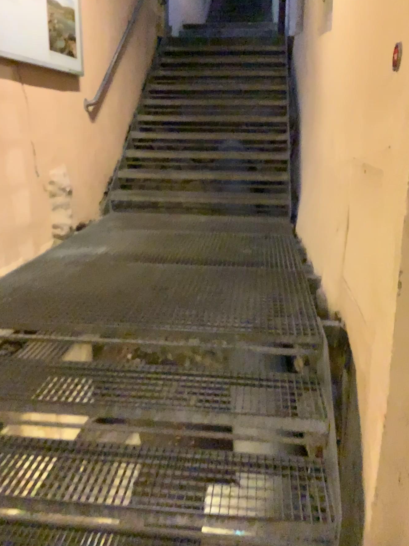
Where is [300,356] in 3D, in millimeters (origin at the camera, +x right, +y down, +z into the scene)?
(395, 341, 2045)

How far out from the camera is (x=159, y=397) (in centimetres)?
182

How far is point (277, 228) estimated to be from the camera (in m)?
3.92

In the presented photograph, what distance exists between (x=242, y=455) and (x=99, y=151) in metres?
3.28

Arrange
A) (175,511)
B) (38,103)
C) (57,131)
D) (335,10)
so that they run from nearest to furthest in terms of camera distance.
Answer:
(175,511) → (335,10) → (38,103) → (57,131)

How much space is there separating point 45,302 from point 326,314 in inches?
51.0

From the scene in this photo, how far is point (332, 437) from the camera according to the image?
180 centimetres

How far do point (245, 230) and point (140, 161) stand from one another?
61.2 inches

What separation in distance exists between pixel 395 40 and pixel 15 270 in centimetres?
222

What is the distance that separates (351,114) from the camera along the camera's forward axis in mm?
1999

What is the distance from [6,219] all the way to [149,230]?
1251 millimetres

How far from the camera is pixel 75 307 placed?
2190 millimetres

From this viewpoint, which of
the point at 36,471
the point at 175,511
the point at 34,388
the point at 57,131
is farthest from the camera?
the point at 57,131

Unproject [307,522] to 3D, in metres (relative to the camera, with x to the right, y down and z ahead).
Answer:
(0.32, 0.77, 1.54)

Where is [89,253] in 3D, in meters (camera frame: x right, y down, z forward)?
(-0.72, -0.12, 3.10)

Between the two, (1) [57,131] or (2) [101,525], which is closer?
(2) [101,525]

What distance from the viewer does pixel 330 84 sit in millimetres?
3016

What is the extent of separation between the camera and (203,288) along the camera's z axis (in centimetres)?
246

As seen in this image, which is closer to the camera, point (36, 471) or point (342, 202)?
point (36, 471)

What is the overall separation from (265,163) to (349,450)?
10.8 feet

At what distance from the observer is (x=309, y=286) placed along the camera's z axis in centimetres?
256

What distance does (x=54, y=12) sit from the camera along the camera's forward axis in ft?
10.5
